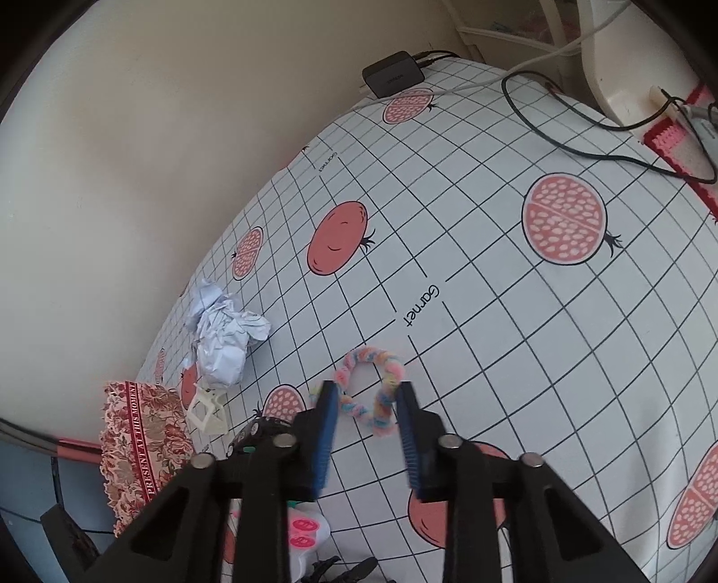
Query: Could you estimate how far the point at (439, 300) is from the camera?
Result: ~6.5 inches
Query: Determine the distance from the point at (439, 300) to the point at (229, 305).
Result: ~6.7 inches
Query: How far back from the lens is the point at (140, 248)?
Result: ~15.3 inches
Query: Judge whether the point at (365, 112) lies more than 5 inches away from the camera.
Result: yes
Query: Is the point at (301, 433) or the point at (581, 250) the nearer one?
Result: the point at (301, 433)
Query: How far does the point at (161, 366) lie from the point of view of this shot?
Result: ~15.1 inches
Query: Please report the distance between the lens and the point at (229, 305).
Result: ~8.6 inches
